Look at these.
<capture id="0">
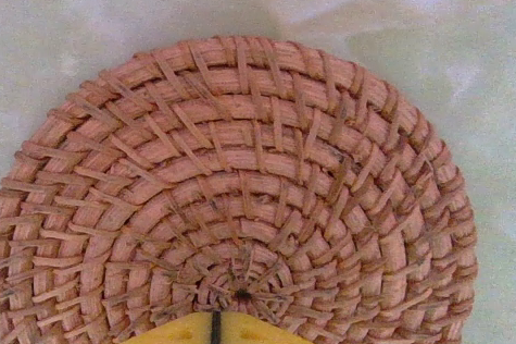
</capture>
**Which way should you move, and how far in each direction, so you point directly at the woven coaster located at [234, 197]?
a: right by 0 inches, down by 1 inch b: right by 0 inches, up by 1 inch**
b

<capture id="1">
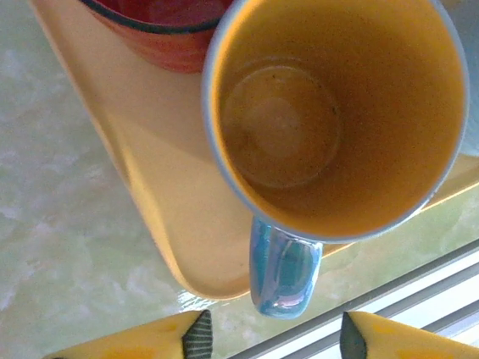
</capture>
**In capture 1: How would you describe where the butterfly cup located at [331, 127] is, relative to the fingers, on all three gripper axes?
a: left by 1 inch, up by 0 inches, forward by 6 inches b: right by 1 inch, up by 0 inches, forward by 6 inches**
b

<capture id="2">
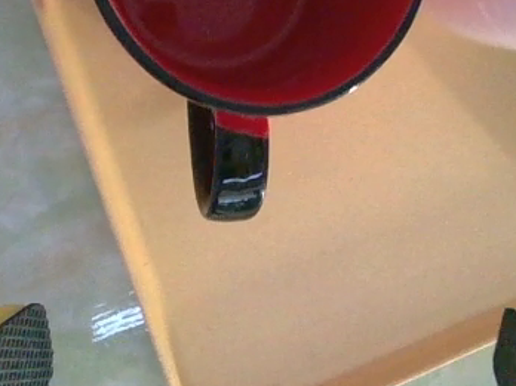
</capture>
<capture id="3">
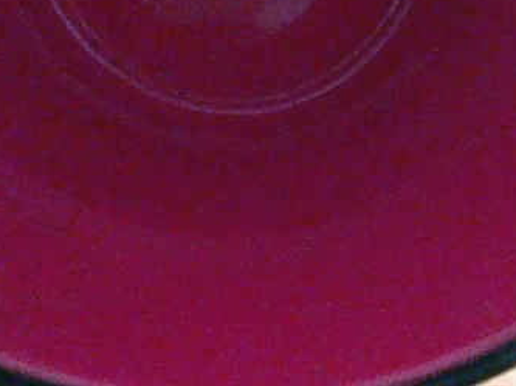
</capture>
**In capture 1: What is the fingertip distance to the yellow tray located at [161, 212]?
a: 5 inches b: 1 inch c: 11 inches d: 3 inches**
a

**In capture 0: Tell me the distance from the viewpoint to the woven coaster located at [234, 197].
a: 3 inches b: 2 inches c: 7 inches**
a

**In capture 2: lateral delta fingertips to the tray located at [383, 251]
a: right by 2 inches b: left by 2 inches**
a

